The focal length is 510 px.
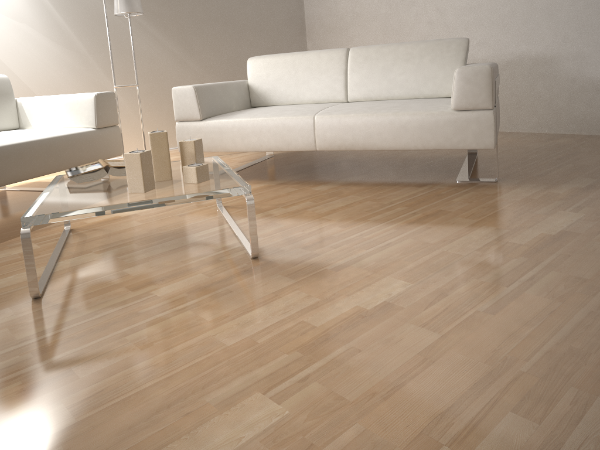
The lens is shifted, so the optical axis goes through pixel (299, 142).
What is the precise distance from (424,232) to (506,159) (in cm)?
145

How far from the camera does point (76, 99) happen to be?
117 inches

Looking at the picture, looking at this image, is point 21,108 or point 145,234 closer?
point 145,234

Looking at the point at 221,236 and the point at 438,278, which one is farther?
the point at 221,236

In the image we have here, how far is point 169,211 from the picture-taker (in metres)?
2.45

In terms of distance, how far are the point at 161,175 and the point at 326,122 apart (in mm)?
1026

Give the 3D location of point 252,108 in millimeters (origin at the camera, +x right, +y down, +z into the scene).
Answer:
(-303, -219, 3291)

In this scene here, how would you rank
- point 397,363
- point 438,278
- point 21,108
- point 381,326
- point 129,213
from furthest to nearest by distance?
point 21,108 → point 129,213 → point 438,278 → point 381,326 → point 397,363

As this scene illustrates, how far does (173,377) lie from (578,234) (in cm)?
139

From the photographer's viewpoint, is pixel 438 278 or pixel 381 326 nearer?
pixel 381 326

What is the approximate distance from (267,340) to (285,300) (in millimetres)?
206

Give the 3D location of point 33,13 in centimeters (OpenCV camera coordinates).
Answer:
(-198, -96, 380)

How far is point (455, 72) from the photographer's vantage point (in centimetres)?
239

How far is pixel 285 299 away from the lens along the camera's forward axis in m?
1.41

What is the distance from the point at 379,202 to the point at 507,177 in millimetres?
750

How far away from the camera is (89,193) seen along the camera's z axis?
1.79 meters

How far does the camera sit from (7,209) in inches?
108

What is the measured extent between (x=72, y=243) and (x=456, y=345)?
157 cm

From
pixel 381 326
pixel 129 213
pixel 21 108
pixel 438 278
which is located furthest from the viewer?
pixel 21 108

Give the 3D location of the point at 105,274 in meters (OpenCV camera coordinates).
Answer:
(-0.64, 0.44, 1.70)

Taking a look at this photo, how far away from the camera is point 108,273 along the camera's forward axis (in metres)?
1.71

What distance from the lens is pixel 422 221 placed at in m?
2.01

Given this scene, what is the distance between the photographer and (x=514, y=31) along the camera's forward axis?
3.98m
